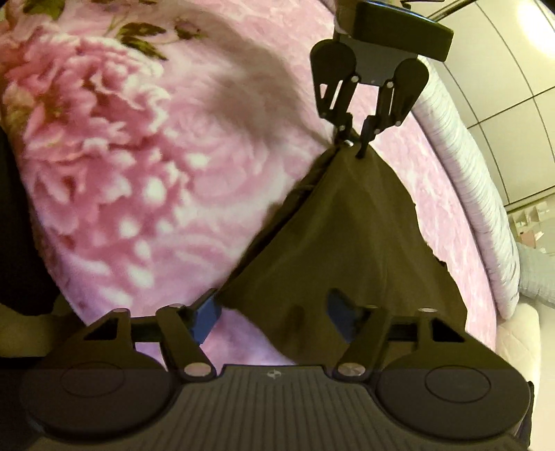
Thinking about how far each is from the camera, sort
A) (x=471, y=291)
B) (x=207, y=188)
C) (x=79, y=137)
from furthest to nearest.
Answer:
(x=471, y=291), (x=207, y=188), (x=79, y=137)

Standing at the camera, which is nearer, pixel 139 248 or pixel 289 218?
pixel 139 248

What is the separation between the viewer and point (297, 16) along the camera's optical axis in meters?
0.35

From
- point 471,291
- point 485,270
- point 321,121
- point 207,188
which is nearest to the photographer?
point 207,188

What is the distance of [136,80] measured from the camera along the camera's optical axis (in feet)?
0.49

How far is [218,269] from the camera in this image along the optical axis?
16.4 centimetres

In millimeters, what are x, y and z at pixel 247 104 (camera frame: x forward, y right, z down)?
(218, -25, -122)

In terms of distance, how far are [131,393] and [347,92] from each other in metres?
0.25

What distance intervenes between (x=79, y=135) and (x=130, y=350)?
0.450ft

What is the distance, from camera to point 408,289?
0.874 ft

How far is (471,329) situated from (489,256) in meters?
0.48

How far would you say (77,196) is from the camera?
11.6 cm

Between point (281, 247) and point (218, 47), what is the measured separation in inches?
8.71

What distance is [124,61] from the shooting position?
14.4cm

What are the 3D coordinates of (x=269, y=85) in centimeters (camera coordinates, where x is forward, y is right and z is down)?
(24.5, -0.5, -16.2)

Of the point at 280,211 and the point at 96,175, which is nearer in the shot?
the point at 96,175

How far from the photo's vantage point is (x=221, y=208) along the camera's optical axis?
17.7 centimetres

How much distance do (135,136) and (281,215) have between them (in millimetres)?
123

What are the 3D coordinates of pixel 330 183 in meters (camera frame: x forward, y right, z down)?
(0.244, 0.055, -0.051)

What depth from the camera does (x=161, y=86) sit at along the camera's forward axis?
16.6 centimetres

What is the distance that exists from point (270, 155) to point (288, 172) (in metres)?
0.02

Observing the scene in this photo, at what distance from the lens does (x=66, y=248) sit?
108 millimetres
